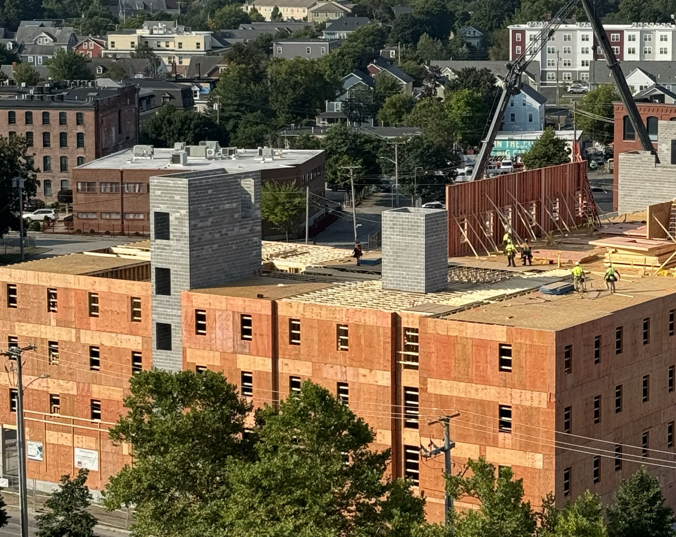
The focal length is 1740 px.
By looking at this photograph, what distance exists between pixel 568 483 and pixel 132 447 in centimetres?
1511

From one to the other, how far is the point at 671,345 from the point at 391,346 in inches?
423

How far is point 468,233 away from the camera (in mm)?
73671

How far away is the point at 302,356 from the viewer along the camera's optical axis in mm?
64757

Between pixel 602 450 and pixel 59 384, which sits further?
pixel 59 384

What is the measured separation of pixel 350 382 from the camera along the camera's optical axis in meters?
63.5

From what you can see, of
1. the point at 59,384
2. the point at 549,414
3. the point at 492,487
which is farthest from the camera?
the point at 59,384

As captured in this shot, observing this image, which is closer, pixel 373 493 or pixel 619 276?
pixel 373 493

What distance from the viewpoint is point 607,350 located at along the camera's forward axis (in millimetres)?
60826

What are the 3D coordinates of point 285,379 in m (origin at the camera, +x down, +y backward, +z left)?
(4.16, -65.44, 1.97)

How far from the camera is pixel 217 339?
6711cm

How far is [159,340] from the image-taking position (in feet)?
228

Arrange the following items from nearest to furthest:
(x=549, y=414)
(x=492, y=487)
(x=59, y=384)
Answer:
(x=492, y=487) < (x=549, y=414) < (x=59, y=384)

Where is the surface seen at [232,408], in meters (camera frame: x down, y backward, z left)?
(4.72, -58.87, 3.54)

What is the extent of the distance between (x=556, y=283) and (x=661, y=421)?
7051mm

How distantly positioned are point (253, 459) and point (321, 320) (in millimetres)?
7366

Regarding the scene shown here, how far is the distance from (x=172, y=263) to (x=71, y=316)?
21.1 ft

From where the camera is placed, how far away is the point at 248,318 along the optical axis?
66.0m

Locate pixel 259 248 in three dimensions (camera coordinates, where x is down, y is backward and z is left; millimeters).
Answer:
(-797, -71083, 3187)

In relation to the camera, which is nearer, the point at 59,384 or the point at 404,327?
the point at 404,327

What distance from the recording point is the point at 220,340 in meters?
67.0

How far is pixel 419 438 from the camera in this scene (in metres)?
62.0

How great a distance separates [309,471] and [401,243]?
1544cm
